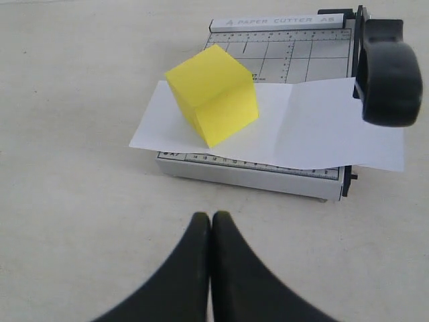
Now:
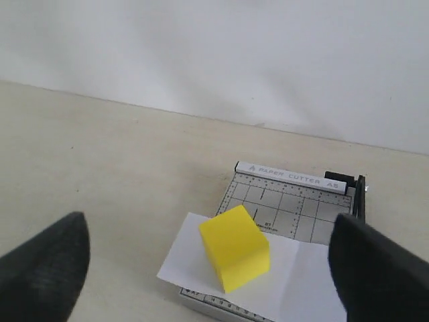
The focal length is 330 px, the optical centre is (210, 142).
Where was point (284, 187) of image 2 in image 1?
[270, 35]
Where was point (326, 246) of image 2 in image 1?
[323, 80]
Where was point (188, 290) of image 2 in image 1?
[165, 153]
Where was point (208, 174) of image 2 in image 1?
[182, 49]
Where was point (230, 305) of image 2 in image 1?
[215, 158]
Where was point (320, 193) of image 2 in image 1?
[314, 32]
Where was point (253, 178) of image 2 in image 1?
[232, 34]
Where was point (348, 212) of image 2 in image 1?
[348, 44]
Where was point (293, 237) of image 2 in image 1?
[285, 82]
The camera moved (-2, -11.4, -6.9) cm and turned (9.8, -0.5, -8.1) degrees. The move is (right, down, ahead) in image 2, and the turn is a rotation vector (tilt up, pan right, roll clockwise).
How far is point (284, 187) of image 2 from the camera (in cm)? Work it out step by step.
In image 1: (270, 35)
Lens distortion: small
Corrected for the turn = (270, 35) rotated by (-9.8, 0.5, 8.1) degrees = (281, 104)
Parallax in y = 104 - 187 = -83 px
Pixels from centre = 104 - 142 = -38 px
Depth = (focal length * move down - pixels from centre * move ahead) / parallax = (330 * (-11.4) - (-38) * (-6.9)) / (-83) = (-3762 - 262.2) / (-83) = -4024.2 / (-83) = 48.5 cm
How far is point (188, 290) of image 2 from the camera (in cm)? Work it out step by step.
In image 1: (165, 153)
Lens distortion: small
Corrected for the turn = (165, 153) rotated by (-9.8, 0.5, 8.1) degrees = (162, 204)
Parallax in y = 204 - 290 = -86 px
Pixels from centre = 204 - 142 = 62 px
Depth = (focal length * move down - pixels from centre * move ahead) / parallax = (330 * (-11.4) - 62 * (-6.9)) / (-86) = (-3762 - (-427.8)) / (-86) = -3334.2 / (-86) = 38.8 cm
